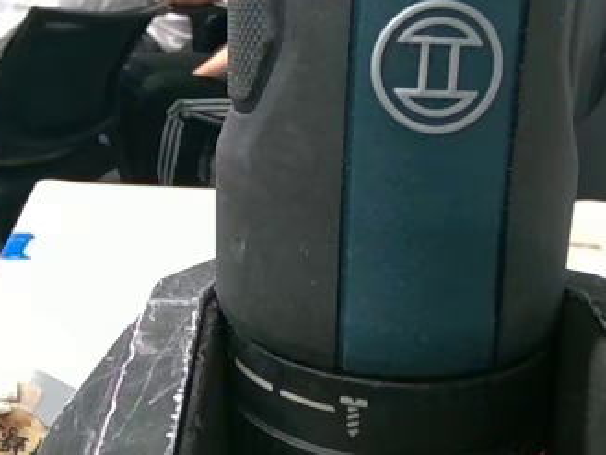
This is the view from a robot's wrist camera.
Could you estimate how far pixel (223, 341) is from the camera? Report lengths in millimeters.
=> 77 millimeters
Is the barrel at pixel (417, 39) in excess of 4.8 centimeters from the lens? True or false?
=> true
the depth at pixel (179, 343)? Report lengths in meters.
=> 0.069 meters
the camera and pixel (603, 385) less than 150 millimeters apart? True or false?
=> true
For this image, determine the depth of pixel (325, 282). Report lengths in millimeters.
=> 67 millimeters
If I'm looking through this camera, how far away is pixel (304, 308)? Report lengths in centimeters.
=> 6.9 centimeters
